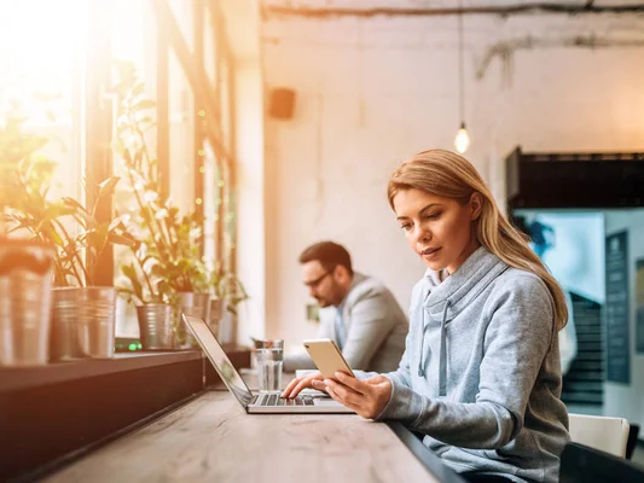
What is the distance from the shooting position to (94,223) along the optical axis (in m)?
1.68

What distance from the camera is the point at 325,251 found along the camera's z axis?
413 cm

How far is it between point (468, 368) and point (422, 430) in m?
0.27

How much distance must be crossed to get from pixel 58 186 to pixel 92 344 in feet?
1.58

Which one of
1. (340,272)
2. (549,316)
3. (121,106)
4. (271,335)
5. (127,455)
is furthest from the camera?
(271,335)

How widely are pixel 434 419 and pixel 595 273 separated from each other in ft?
23.9

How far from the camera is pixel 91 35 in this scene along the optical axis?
2063 mm

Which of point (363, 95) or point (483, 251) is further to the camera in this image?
point (363, 95)

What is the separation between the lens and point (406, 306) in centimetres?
616

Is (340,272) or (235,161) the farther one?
(235,161)

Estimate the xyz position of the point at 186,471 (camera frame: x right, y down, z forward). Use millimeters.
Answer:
(-193, 329, 1109)

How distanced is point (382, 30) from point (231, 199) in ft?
6.01

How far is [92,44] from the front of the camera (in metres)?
2.06

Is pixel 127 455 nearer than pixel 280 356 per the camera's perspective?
Yes

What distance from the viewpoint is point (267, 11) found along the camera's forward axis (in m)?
6.21

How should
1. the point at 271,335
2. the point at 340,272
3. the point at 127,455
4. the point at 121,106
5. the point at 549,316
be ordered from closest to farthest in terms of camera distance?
the point at 127,455 → the point at 549,316 → the point at 121,106 → the point at 340,272 → the point at 271,335

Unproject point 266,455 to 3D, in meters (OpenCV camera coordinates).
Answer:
(-0.09, 0.35, 1.25)

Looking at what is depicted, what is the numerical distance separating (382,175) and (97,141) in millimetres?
4270

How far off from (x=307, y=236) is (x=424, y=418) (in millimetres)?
4597

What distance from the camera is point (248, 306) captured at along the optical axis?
5.92 meters

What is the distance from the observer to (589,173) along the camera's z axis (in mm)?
5681

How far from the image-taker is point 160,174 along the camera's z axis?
2654 millimetres

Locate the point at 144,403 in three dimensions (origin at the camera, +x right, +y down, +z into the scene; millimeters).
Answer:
(-388, 355, 1696)
